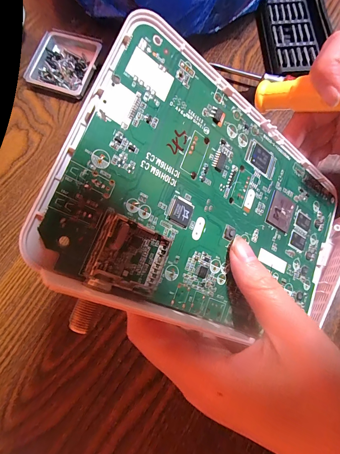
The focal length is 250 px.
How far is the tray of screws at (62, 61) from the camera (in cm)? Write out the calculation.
Opposite edges: (34, 53), (93, 73)
Physical size ≈ 6.9 cm
Size in the image = √((93 − 34)² + (73 − 53)²) = 62 px
Depth = focal length × physical size ÷ size in the image = 250 × 6.9 ÷ 62 = 27.8 cm
